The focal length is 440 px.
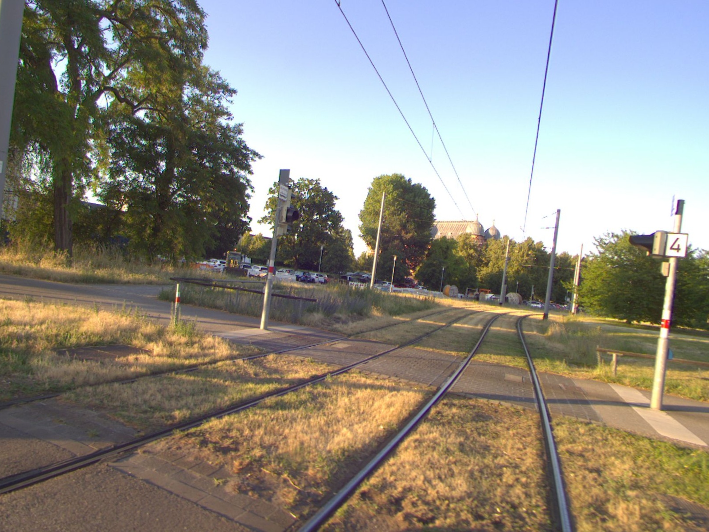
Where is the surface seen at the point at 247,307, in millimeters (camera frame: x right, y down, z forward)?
(-3243, 1205, 13053)

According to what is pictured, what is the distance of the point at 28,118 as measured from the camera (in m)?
13.0

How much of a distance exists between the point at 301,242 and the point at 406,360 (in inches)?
2611

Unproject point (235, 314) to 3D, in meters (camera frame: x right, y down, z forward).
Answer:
(-3.43, 1.35, 12.31)

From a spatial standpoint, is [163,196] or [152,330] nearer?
[152,330]

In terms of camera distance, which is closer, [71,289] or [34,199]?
[71,289]

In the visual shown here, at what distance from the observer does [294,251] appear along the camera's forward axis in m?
69.6

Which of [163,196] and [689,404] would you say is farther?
[163,196]

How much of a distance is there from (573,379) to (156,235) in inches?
945

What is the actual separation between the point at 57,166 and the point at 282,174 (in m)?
8.73

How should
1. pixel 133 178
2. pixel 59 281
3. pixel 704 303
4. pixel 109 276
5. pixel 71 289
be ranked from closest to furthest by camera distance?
1. pixel 71 289
2. pixel 59 281
3. pixel 109 276
4. pixel 133 178
5. pixel 704 303

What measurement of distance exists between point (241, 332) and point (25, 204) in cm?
2095

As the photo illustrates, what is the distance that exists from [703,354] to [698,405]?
37.5 ft

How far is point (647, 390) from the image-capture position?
942 centimetres

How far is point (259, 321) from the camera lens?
11.8m

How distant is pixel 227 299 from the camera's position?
13.8 m

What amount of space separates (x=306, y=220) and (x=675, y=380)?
65096mm

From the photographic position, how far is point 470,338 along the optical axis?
51.5ft

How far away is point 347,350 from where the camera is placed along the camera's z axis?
30.3 ft

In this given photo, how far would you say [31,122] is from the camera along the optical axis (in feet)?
43.1

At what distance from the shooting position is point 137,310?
33.9 feet

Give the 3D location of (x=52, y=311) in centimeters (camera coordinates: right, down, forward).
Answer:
(-543, 79, 752)

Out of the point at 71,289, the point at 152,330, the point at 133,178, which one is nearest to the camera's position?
the point at 152,330
